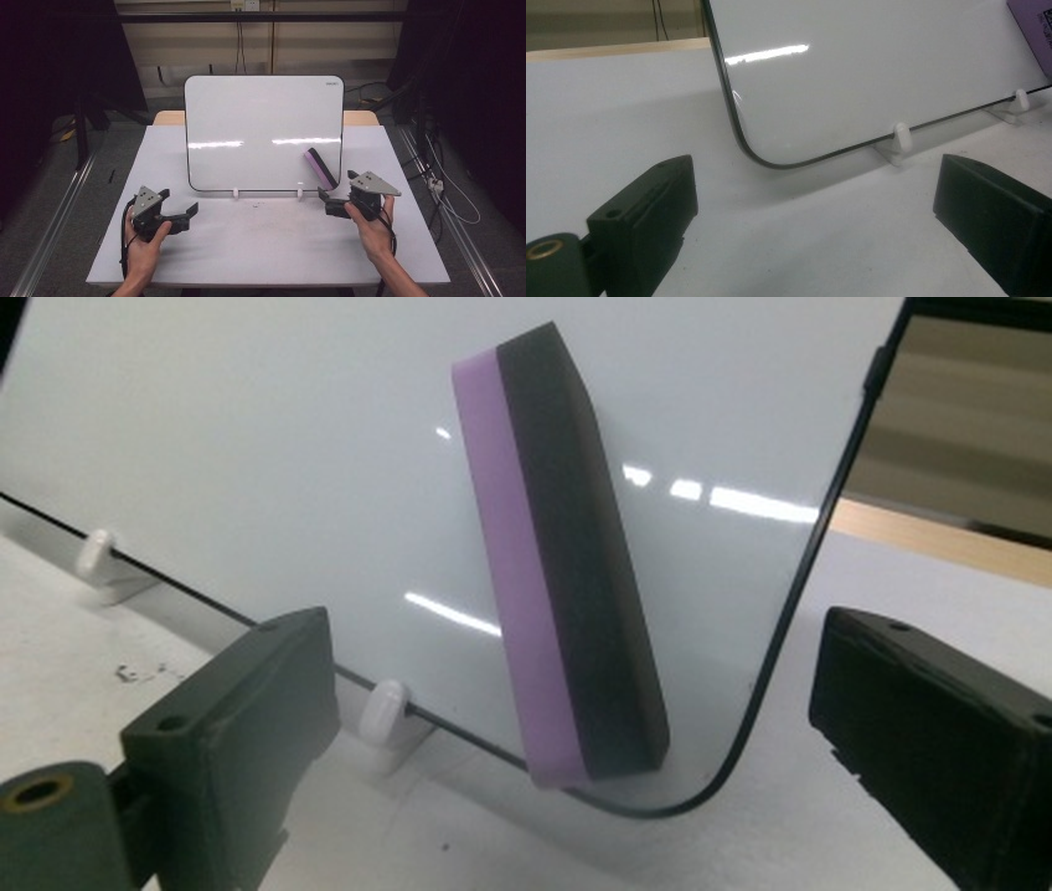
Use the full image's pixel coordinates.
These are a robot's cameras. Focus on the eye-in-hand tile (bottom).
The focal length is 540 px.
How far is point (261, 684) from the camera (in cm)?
7.1
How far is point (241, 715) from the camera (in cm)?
6.6
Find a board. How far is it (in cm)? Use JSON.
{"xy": [248, 446], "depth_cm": 21.7}
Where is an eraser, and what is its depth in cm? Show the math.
Position in the image: (571, 558)
Edges: (516, 336), (604, 778)
Span in pixels = √((604 − 516)² + (778 − 336)²) = 451 px
Physical span ≈ 10.6 cm
Depth = focal length × physical span ÷ span in pixels = 540 × 10.6 ÷ 451 = 12.7 cm
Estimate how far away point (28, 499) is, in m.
0.265
